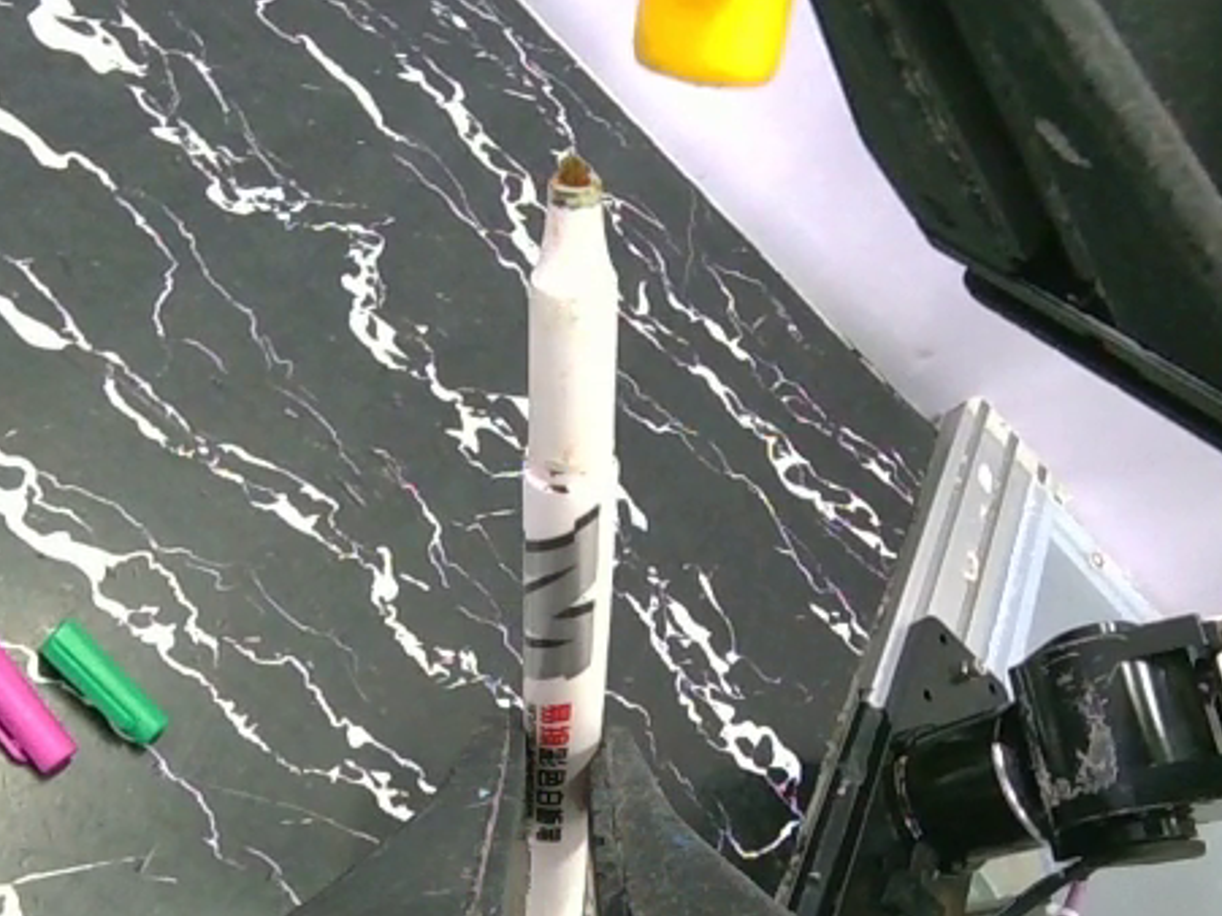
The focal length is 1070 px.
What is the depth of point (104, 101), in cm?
38.0
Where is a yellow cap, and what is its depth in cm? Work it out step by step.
Pixel: (719, 17)
Edges: (635, 25), (789, 25)
Span in the image = 789 - 635 = 154 px
Actual span ≈ 1.1 cm
Distance from the camera = focal length · actual span / span in the image = 1070 · 1.1 / 154 = 7.6 cm
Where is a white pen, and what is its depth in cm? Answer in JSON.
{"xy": [567, 562], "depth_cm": 11.7}
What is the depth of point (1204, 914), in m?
0.610
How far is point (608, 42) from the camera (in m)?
0.574
